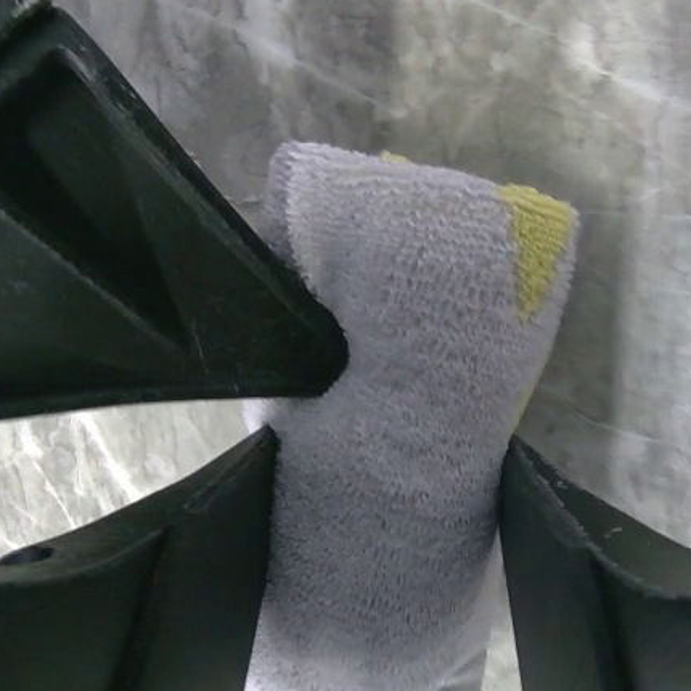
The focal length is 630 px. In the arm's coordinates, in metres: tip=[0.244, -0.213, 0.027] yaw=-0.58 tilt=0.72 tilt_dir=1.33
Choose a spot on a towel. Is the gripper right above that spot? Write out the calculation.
Towel: pixel (442, 267)
Spot straight below the gripper: (389, 446)
Error right in the image ≈ 0.017 m
Error up in the image ≈ 0.043 m
Image right, in the arm's axes = (cos(yaw), sin(yaw)) = (cos(-0.58), sin(-0.58)) = (0.836, -0.548)
Image up, in the arm's axes = (-sin(yaw), cos(yaw)) = (0.548, 0.836)
Move = error right × image right + error up × image up = 0.017 × (0.836, -0.548) + 0.043 × (0.548, 0.836) = (0.038, 0.027) m
Target = tip + move = (0.244, -0.213) + (0.038, 0.027) = (0.282, -0.186) m
Distance to move = √(0.038² + 0.027²) = 0.047 m
Lined up (within 0.02 m)? 0.047 ≥ 0.02, so no
